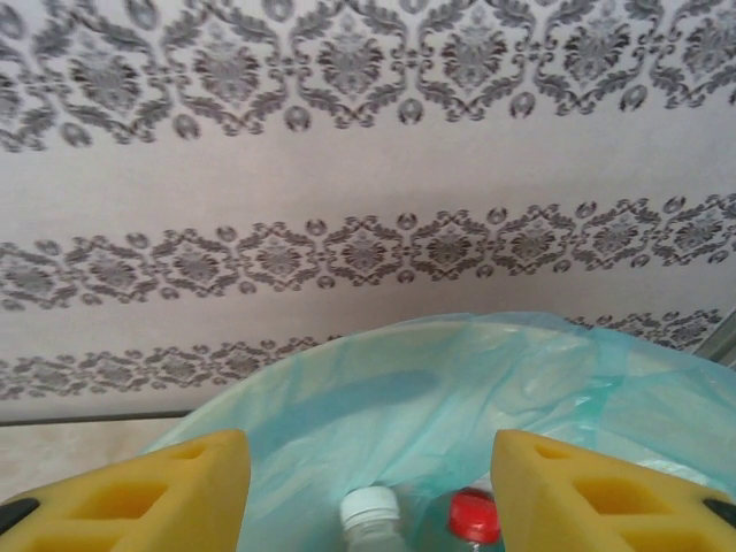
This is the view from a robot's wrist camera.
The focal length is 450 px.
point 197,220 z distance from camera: 28.7 centimetres
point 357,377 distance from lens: 17.3 centimetres
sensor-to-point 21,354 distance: 38.5 centimetres
